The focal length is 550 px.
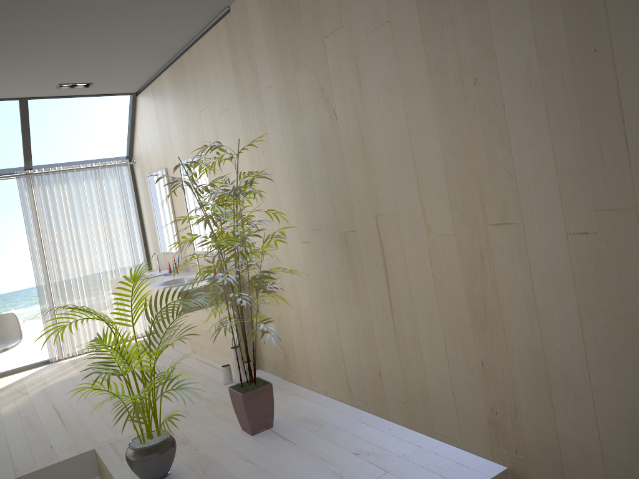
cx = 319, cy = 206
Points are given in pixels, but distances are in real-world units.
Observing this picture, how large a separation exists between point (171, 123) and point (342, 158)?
2754 millimetres

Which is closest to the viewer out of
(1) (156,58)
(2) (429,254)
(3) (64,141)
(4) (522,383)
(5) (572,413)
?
(5) (572,413)

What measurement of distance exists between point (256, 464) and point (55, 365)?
394 cm

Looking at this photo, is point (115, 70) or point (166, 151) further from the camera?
point (166, 151)

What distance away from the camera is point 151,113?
5764 mm

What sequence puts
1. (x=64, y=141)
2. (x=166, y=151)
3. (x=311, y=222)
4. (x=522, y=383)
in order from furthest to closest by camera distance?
(x=64, y=141) → (x=166, y=151) → (x=311, y=222) → (x=522, y=383)

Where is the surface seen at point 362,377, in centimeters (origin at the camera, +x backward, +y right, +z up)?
(-327, 26, -101)

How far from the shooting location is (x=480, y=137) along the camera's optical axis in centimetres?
228

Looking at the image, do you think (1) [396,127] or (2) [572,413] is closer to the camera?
(2) [572,413]

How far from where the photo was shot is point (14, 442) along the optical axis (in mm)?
3791

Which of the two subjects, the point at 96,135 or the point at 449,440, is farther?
the point at 96,135

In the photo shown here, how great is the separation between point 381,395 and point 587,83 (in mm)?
2036

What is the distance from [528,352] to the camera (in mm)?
2250

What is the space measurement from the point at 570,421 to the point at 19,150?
1596 centimetres

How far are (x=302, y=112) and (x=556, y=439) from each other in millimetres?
2174

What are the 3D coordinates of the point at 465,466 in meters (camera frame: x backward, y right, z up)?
(-2.51, 0.66, -1.18)

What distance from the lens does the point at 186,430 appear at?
137 inches

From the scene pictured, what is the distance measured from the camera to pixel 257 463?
2.88 m

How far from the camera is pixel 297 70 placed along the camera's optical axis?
334 centimetres

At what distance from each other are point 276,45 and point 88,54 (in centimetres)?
188

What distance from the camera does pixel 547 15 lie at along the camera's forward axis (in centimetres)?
196

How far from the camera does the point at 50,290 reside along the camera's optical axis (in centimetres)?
594

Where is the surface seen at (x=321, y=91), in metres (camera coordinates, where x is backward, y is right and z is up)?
(-3.17, 0.01, 0.66)
